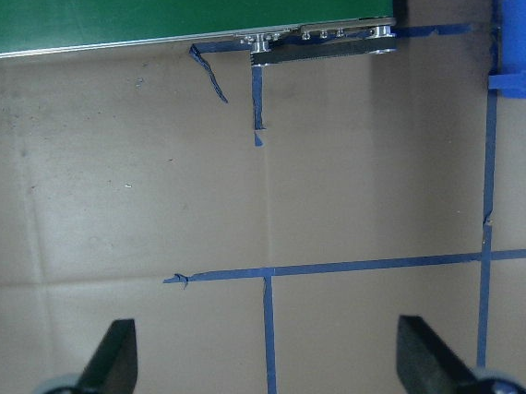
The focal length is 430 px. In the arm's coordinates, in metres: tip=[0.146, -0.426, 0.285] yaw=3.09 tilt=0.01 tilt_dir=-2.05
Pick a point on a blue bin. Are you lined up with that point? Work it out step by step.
Blue bin: at (510, 80)
Where the gripper would land: (243, 199)
Error right in the image: about 0.246 m
Error up in the image: about 0.113 m
Image right, in the arm's axes = (cos(yaw), sin(yaw)) = (cos(3.09), sin(3.09)) = (-0.999, 0.052)
Image up, in the arm's axes = (-sin(yaw), cos(yaw)) = (-0.052, -0.999)
Move = error right * image right + error up * image up = 0.246 * (-0.999, 0.052) + 0.113 * (-0.052, -0.999) = (-0.252, -0.100) m
New position = tip + move = (0.146, -0.426) + (-0.252, -0.100) = (-0.106, -0.526) m
Length of the move = sqrt((-0.252)^2 + (-0.100)^2) = 0.271 m
Lined up (within 0.02 m)? 0.271 >= 0.02, so no
